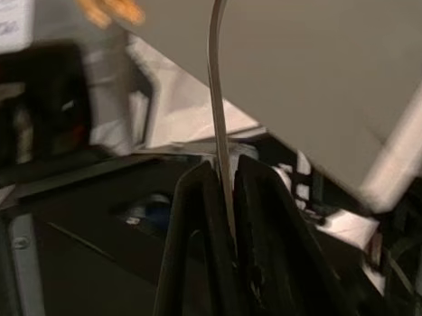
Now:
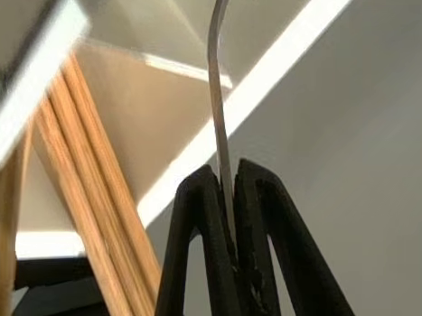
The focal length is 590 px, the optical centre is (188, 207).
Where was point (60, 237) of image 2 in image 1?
out of view
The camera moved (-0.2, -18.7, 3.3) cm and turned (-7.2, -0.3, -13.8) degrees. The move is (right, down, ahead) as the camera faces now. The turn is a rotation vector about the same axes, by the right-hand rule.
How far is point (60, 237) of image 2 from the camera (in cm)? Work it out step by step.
Same point in image 1: out of view, so can't triangulate
Depth ≈ 20.0 cm
